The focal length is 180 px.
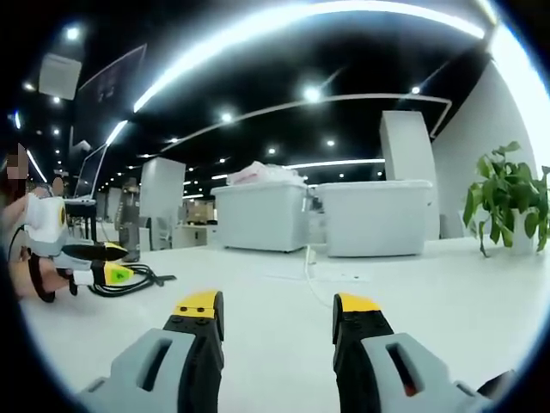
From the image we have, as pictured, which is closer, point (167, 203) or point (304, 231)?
point (304, 231)

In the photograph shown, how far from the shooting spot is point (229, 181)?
3.033ft

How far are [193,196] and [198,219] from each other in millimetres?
1979

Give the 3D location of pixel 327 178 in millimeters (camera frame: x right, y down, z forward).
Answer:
(1310, -834, 5214)

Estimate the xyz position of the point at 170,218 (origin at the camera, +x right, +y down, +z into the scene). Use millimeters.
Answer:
(-3034, 304, 4211)

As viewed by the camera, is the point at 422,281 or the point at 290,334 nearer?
the point at 290,334

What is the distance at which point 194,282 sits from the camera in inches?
12.58

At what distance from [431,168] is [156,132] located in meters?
5.492

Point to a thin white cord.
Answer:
(307, 267)

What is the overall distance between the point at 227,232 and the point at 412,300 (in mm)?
752

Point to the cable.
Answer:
(142, 279)

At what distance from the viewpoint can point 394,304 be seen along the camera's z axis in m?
0.204

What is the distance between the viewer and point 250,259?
585 mm

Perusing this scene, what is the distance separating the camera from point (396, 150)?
2.306 meters

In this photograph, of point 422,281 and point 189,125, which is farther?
point 189,125

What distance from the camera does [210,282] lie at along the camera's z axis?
1.080 ft

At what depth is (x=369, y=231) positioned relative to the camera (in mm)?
530

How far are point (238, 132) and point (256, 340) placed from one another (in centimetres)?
429.7

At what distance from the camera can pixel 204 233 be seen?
3.433 metres
